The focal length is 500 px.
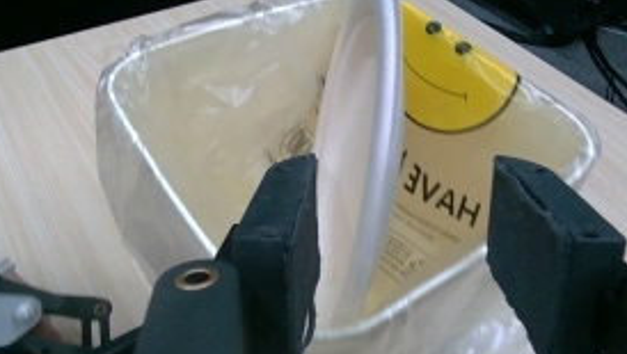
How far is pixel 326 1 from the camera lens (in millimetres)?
260

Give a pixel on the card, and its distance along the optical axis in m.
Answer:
[454,103], 0.236 m

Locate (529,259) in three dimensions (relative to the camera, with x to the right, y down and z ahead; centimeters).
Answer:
(3.6, 1.4, 8.0)

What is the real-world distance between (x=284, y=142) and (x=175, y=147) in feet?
0.220

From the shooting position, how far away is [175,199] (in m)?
0.164

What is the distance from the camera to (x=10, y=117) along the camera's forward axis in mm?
397

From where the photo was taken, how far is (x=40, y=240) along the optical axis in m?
0.326

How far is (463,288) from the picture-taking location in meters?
0.165

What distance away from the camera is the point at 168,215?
0.171 meters

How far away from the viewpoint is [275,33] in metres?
0.252

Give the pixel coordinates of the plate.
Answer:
(364,117)

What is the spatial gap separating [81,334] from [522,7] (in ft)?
5.960

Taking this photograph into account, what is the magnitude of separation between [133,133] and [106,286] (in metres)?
0.158

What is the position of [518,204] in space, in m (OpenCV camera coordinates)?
(0.036, 0.005, 0.085)

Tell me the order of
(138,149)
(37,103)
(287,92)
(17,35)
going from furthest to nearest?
(17,35)
(37,103)
(287,92)
(138,149)

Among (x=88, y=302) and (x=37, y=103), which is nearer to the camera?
(x=88, y=302)

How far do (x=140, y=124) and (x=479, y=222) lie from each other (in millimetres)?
162

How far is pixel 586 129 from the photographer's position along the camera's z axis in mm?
196

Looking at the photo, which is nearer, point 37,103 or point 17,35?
point 37,103
